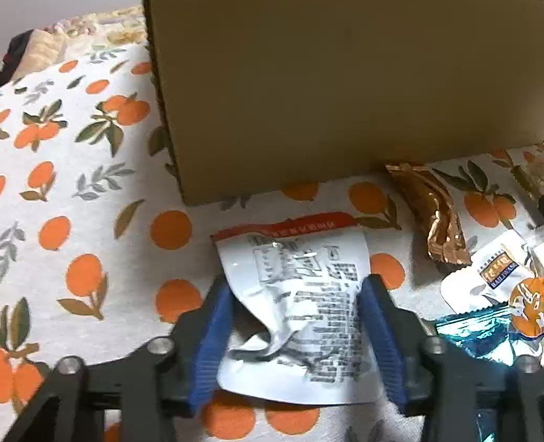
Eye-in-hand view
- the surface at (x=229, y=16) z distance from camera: 7.9 cm
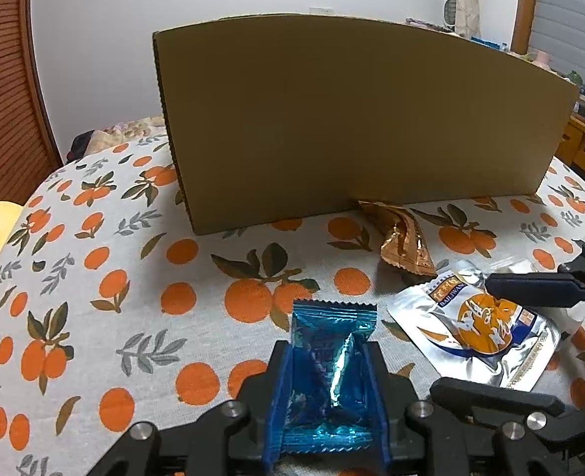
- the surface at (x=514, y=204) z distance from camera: 21.4 cm
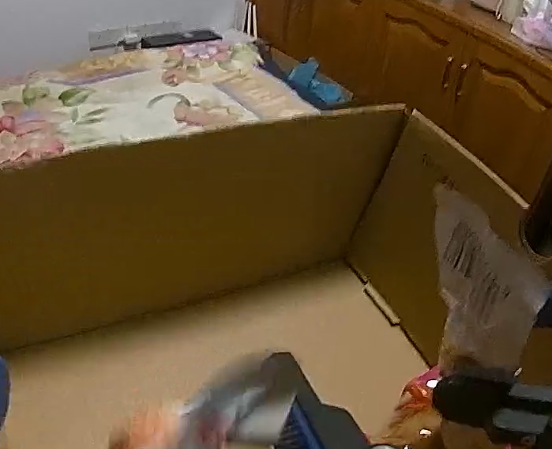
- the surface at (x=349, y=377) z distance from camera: 28.8 cm
